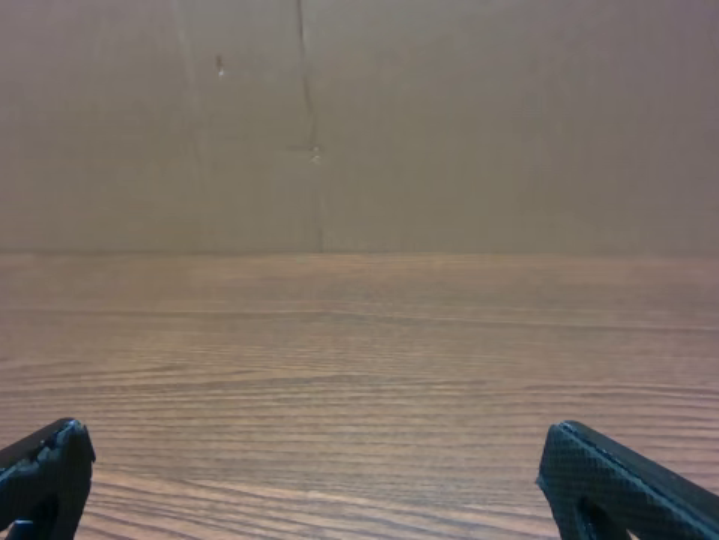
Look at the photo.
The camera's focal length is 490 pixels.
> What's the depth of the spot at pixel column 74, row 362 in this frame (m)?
0.439 metres
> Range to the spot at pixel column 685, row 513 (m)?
0.064 metres
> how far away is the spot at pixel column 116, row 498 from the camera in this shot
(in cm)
30.2 centimetres
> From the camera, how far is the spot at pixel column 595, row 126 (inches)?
21.6 inches
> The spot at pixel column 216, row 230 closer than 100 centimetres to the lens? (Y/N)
Y
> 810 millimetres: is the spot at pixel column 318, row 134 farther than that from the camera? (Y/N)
N
